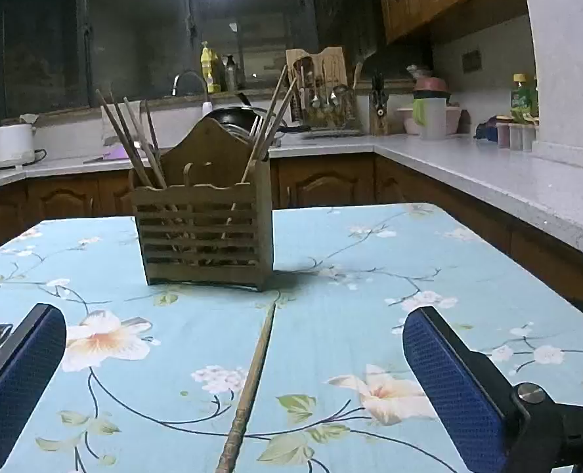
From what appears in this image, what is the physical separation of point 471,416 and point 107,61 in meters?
2.27

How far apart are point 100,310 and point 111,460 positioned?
203 millimetres

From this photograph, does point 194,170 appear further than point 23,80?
No

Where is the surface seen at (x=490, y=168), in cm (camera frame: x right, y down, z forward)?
(39.6, -12.1, 72.1)

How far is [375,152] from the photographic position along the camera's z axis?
1.29 m

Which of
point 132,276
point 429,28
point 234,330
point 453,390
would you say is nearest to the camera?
point 453,390

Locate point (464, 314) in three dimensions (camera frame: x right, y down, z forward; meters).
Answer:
(0.151, 0.070, 0.326)

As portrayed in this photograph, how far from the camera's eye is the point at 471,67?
57.64 inches

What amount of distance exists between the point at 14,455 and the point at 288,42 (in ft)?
6.77

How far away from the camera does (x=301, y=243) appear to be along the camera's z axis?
53.4cm

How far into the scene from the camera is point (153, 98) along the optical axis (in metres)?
1.91

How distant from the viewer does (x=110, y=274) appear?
446 mm

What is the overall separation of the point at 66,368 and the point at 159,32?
6.669 feet

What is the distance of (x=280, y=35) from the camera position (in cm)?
188.4

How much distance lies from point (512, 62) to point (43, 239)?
1.46m

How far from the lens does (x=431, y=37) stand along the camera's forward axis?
62.84 inches

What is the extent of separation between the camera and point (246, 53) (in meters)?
1.90

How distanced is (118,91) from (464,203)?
1.87 m

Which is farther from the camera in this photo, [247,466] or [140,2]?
[140,2]

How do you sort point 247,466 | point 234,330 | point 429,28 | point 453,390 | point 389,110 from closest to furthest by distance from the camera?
1. point 453,390
2. point 247,466
3. point 234,330
4. point 429,28
5. point 389,110

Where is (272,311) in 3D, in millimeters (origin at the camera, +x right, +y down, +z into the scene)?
(-16, 68, 361)

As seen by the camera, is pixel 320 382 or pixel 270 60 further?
pixel 270 60

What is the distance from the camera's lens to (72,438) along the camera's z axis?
0.20m
